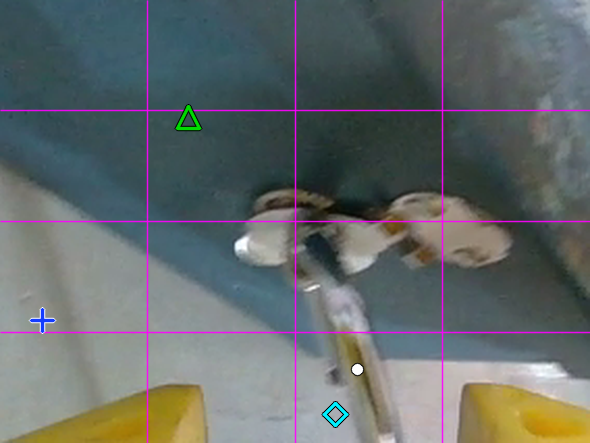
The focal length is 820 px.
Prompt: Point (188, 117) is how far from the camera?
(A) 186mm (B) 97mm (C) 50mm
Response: (B)

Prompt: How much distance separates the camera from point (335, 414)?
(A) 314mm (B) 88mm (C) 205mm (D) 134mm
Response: (C)

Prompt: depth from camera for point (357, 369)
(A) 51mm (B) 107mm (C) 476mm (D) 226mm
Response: (B)

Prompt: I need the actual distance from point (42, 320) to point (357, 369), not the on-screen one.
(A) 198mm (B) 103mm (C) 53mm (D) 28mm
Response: (C)

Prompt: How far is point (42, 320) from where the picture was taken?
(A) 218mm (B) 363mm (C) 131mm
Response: (C)

